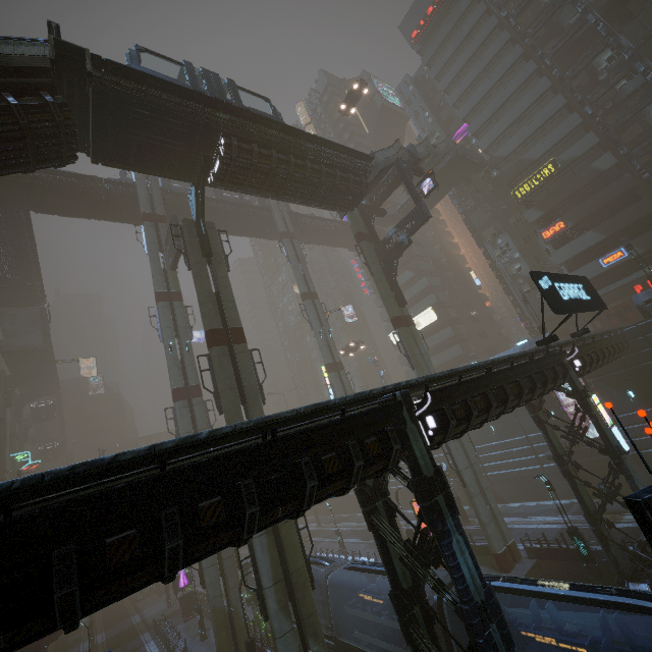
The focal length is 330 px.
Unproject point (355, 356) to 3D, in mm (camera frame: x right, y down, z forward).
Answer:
(6669, 6903, 74875)

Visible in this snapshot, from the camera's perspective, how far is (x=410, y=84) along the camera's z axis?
52.8m

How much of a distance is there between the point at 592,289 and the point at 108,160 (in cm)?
2711

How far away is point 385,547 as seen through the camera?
10.3 metres

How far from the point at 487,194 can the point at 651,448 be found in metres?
34.8

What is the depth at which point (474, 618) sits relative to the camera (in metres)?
7.82

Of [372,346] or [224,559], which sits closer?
[224,559]

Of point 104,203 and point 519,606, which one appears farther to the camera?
point 104,203

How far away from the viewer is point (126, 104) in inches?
626

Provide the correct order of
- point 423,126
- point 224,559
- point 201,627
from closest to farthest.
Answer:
point 224,559 < point 201,627 < point 423,126

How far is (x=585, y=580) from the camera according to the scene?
59.7ft

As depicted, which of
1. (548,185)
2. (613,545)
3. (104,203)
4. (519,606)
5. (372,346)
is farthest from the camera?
(372,346)

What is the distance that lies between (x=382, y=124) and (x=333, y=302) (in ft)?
127

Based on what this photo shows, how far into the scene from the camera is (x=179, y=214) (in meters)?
38.6

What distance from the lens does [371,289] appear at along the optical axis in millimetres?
63000

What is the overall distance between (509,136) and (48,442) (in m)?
105

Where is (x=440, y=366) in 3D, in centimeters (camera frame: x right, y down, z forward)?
(1882, 661, 5353)

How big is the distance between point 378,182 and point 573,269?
2409 centimetres

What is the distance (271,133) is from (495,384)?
18.9 meters

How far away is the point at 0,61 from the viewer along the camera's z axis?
41.9ft

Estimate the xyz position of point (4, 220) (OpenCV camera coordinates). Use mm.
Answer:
(-31704, -10401, 32156)

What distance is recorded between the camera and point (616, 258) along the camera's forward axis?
32.9 meters

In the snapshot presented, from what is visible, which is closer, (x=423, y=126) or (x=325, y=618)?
(x=325, y=618)
